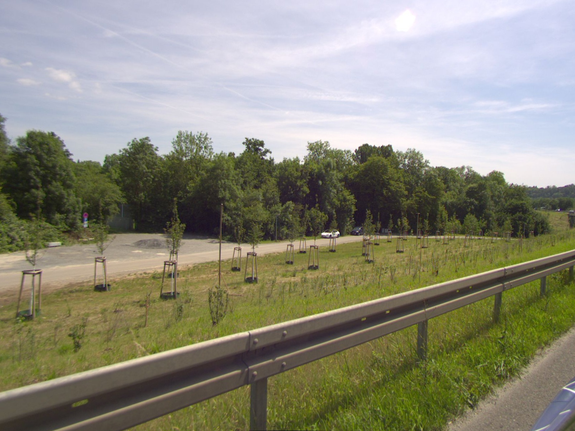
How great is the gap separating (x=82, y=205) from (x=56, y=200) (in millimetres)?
6005

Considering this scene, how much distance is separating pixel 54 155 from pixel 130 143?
58.9 ft

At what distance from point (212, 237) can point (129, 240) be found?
12618mm

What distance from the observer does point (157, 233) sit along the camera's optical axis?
5782cm

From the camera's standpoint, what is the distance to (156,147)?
202 ft

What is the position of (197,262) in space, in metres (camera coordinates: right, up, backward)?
(-8.07, -4.05, -32.10)

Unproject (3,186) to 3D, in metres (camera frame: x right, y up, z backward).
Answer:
(-32.88, 3.28, -41.23)

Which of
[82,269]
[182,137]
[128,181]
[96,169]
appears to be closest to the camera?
[82,269]

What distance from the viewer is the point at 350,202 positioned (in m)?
67.9

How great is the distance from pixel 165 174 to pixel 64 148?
1562 cm

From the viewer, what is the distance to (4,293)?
19.4m

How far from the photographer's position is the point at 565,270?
7.42 meters

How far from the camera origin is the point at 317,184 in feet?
212

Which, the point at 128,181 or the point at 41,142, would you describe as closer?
the point at 41,142

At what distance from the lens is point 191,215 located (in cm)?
6163

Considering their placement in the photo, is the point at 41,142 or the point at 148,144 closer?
the point at 41,142

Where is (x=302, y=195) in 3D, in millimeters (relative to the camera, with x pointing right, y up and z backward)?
(2652, 3482, -63783)

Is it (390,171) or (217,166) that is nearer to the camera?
(217,166)

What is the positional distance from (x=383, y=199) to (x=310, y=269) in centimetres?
5499

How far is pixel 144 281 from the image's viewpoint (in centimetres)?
2391

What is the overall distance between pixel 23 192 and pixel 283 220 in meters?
34.1

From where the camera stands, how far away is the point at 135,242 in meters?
43.1

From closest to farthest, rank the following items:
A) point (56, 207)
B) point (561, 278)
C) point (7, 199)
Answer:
1. point (561, 278)
2. point (7, 199)
3. point (56, 207)
